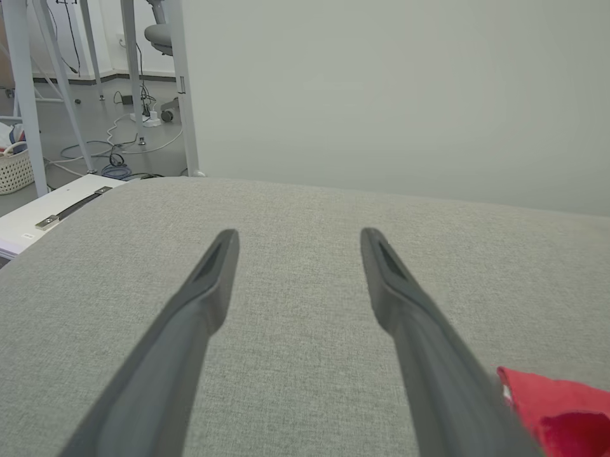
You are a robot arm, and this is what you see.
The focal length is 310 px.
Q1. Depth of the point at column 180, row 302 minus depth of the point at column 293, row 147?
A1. -59.2 centimeters

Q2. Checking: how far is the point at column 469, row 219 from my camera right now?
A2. 40.2 centimeters

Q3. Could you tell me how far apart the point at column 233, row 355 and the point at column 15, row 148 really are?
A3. 133.9 centimeters

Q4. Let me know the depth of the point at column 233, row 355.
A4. 22.1 centimeters

